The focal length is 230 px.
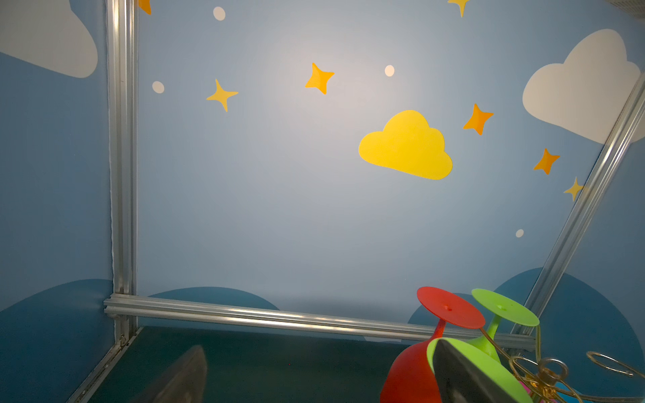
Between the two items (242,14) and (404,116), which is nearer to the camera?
(242,14)

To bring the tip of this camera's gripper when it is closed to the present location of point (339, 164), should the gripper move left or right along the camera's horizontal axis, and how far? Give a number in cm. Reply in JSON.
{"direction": "right", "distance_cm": 5.2}

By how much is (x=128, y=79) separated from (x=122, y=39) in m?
0.056

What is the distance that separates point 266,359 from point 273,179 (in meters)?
0.393

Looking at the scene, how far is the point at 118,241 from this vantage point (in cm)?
48.0

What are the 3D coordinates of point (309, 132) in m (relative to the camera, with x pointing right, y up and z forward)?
(-0.018, 0.186, 0.492)

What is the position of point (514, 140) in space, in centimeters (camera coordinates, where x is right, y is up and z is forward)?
(50.0, 19.8, 57.4)

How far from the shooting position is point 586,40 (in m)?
0.526

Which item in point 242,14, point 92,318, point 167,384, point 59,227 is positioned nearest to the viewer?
point 167,384

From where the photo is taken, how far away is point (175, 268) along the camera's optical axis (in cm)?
53.4

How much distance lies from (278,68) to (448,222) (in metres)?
0.546

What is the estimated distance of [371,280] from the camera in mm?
633

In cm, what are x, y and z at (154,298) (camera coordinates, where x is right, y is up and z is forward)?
(-39.0, -16.4, 54.1)

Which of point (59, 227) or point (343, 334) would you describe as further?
point (343, 334)

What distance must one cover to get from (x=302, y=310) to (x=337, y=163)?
1.241 ft

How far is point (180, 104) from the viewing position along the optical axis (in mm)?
442

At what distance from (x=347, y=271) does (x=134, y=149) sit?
0.538 m

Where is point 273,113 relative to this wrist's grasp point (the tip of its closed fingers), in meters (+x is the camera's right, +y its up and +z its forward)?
(-0.090, 0.265, 0.377)

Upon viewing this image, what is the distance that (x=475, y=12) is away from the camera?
18.67 inches

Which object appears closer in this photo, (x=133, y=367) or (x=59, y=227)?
(x=59, y=227)

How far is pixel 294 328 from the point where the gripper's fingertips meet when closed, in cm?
52.9

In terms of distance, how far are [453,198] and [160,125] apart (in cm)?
69.6

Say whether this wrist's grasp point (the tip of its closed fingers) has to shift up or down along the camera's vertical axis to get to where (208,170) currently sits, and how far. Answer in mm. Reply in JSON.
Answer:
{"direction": "up", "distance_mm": 158}

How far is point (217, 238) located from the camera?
0.529 m

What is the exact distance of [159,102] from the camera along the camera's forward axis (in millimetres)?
436

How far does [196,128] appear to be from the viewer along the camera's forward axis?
457mm

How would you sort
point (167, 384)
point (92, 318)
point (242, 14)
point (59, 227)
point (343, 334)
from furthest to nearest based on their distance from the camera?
point (343, 334), point (92, 318), point (242, 14), point (59, 227), point (167, 384)
